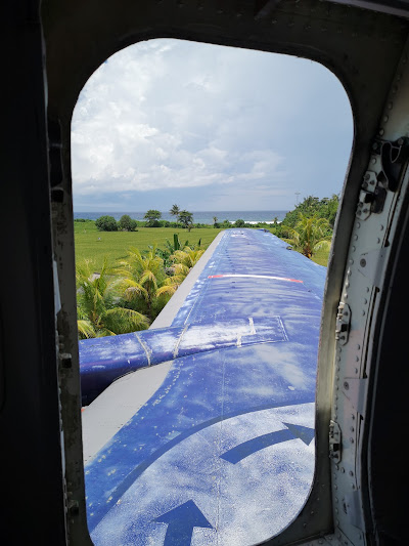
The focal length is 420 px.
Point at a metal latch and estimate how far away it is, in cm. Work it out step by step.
Position in the image: (370, 196)
Opposite edges: (365, 219), (375, 173)
Span in the image = sqrt((375 - 365)^2 + (219 - 173)^2) = 47 px
Physical span ≈ 9.0 cm
Distance from the camera = focal length * physical span / span in the image = 420 * 9.0 / 47 = 80.4 cm
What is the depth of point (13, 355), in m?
0.610
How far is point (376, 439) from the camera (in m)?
0.806
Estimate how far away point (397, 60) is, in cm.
77.1
